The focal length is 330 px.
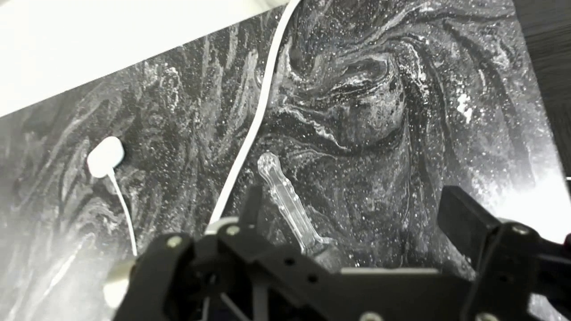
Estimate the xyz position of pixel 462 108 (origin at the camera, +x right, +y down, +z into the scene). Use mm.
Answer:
(169, -52, 317)

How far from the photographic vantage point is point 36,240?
0.554m

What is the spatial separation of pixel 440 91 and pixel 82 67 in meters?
0.602

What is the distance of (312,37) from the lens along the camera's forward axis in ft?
1.378

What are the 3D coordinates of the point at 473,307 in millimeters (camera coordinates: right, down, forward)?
(41, 32, 72)

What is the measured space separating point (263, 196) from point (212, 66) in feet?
0.737

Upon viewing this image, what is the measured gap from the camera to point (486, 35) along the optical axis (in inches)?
12.87

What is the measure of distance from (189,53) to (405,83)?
1.113ft

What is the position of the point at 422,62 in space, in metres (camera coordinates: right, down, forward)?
(0.143, -0.105, 0.347)

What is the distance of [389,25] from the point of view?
377mm

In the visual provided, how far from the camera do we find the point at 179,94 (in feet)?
1.641

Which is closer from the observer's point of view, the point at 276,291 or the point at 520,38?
the point at 276,291

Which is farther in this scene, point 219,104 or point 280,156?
point 219,104

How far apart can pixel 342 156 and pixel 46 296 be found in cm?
50.2

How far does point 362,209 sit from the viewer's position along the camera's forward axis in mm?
330

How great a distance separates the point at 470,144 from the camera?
30.5 cm

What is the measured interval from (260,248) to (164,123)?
441 mm

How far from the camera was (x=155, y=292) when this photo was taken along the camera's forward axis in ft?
0.279

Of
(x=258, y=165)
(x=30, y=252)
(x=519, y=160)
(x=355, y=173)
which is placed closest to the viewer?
(x=519, y=160)

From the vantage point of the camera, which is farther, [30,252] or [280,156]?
[30,252]

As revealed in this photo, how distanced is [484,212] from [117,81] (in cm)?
61.3

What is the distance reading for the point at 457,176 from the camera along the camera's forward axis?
30.2 cm

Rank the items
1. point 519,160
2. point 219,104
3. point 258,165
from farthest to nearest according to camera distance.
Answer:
1. point 219,104
2. point 258,165
3. point 519,160
